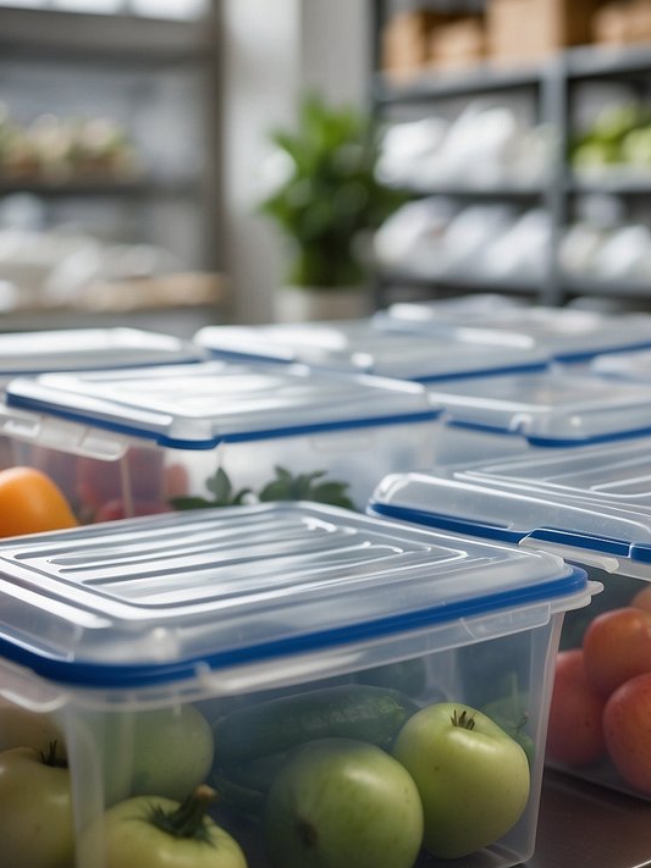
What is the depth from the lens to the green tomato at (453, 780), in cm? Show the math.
Edge pixels: (453, 702), (453, 860)
Physical size across the view ≈ 10.1 cm
Apparent size = 860 − 702 = 158 px
Focal length ≈ 1370 px
Depth = focal length × physical size / apparent size = 1370 × 10.1 / 158 = 87.6 cm
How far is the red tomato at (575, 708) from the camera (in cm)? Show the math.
Edge pixels: (575, 648), (575, 767)
Physical size across the view ≈ 9.1 cm
Apparent size = 767 − 648 = 119 px
Depth = focal length × physical size / apparent size = 1370 × 9.1 / 119 = 104.8 cm
